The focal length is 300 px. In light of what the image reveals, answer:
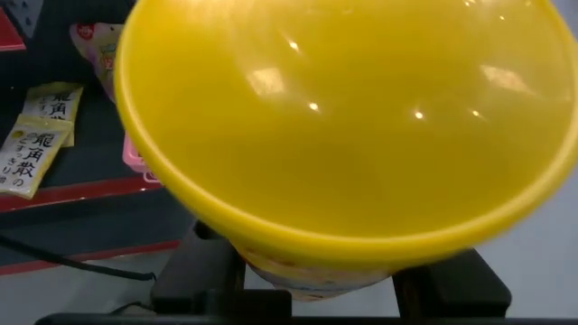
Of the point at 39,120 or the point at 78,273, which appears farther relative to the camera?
the point at 78,273

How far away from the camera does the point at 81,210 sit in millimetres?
1012

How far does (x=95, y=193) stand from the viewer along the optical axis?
2.207 ft

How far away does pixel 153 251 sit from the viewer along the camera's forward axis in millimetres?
1003

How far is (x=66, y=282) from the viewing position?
102.9 cm

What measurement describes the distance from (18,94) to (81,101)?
0.166 m

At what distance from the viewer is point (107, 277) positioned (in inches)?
40.84

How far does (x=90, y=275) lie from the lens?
3.408ft

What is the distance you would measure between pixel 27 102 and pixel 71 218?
1.478ft

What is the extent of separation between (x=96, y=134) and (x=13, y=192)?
7.67 inches

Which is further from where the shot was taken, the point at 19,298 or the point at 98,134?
the point at 19,298

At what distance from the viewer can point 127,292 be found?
1021 millimetres

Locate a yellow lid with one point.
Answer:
(343, 117)

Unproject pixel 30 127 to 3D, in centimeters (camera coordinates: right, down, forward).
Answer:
(-60.0, -8.4, 69.1)

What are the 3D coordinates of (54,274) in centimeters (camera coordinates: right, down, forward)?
(-81.3, 38.7, 103.7)

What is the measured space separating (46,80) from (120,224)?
1.602ft

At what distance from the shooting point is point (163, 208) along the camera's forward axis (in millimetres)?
1027

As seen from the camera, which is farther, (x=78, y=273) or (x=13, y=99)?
(x=78, y=273)
